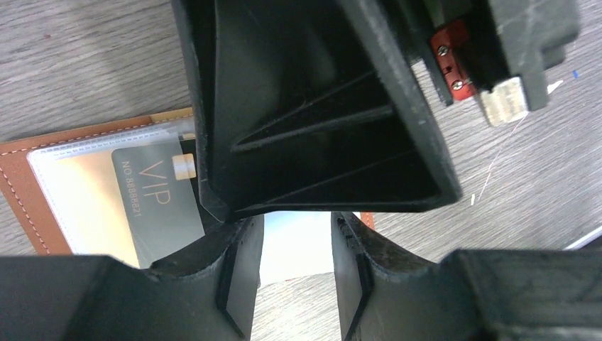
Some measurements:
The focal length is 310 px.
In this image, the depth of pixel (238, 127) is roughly three inches.
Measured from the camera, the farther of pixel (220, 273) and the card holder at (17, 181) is the card holder at (17, 181).
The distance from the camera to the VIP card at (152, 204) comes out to five inches.
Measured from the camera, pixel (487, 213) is nine inches away.
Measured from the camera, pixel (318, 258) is seven inches away.
